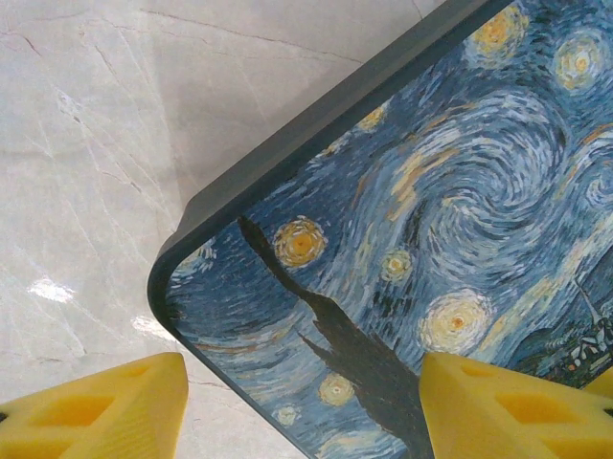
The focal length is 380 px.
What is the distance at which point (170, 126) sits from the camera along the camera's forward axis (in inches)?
5.87

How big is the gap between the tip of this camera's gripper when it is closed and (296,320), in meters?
0.013

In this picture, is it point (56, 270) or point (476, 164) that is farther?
point (56, 270)

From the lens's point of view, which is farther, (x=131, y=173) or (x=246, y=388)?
(x=131, y=173)

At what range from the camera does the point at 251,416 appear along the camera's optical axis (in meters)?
0.195

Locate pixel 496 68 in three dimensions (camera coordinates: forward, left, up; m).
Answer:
(0.091, -0.048, 0.040)

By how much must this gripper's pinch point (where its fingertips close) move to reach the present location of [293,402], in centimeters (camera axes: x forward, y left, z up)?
(1.3, 0.3, -1.3)

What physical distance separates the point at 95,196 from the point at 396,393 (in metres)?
0.134

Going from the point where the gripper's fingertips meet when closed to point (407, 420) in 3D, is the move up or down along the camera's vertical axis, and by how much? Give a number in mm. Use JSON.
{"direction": "down", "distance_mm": 24}

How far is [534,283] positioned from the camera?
0.367ft

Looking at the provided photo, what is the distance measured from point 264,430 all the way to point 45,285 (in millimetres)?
129

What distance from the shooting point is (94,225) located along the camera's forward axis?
0.154 m

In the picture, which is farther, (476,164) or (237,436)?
(237,436)

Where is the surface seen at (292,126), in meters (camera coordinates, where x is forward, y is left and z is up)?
(0.151, 0.003, 0.042)

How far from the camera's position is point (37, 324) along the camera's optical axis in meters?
0.160

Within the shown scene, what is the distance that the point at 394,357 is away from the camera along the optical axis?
0.109m

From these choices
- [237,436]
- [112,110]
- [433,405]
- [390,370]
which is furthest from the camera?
[237,436]

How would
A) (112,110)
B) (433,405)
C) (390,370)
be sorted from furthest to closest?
(112,110) > (390,370) > (433,405)

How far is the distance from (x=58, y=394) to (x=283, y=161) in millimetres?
65

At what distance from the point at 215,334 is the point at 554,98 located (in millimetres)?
106

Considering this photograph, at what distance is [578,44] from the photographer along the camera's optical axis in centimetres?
9.4

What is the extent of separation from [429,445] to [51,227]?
0.163 m

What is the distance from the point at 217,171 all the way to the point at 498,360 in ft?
0.407

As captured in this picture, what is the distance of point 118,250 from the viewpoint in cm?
15.8

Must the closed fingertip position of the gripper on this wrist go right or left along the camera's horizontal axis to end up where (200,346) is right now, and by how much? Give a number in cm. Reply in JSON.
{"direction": "left", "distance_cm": 2.6}

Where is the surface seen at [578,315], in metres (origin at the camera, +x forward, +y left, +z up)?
(0.119, -0.089, -0.027)

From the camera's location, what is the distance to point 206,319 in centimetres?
9.4
